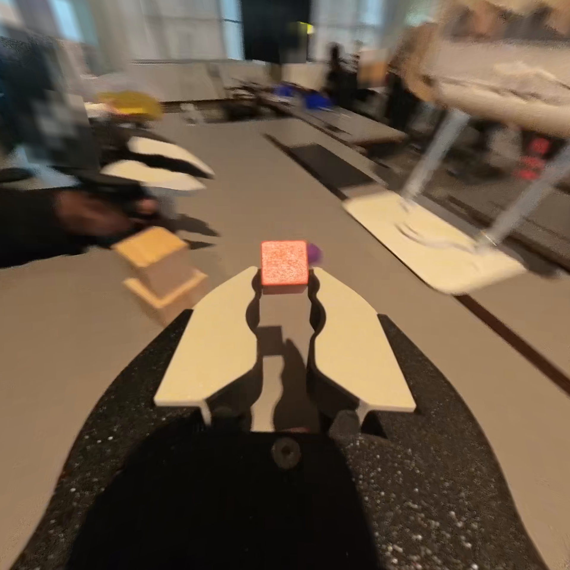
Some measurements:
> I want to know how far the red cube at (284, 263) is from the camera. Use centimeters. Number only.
12.8
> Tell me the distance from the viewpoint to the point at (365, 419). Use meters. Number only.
0.064
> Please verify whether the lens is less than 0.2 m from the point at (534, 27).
No.
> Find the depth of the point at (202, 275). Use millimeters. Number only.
223
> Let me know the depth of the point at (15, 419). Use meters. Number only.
0.181
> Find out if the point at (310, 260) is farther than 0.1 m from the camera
Yes.
